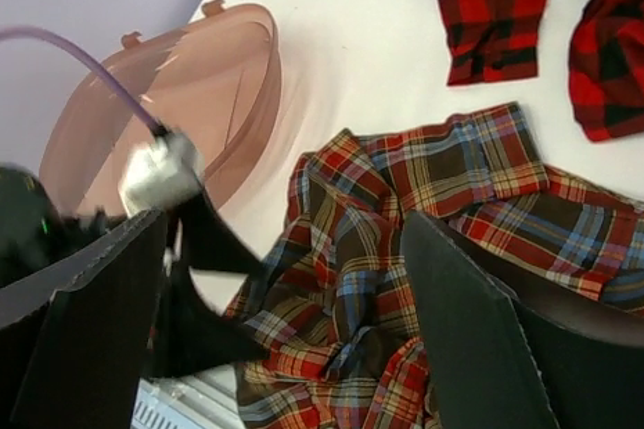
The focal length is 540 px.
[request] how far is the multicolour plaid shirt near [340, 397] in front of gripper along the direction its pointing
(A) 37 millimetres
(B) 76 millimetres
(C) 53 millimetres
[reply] C
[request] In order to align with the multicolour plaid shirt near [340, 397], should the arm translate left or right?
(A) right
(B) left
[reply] A
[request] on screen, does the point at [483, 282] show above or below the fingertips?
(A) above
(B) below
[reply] B
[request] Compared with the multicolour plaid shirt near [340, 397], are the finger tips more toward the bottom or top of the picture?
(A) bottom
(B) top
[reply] B
